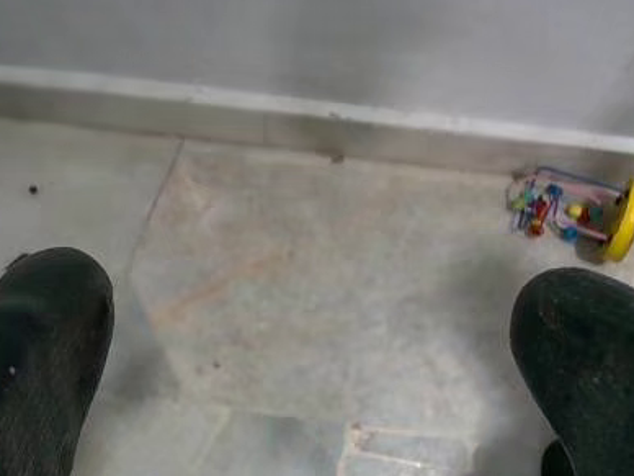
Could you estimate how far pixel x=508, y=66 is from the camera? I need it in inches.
roughly 23.5 inches
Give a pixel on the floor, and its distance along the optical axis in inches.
x=280, y=283, 28.6 inches
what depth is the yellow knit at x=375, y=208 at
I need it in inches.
I don't see the yellow knit anywhere in the frame.
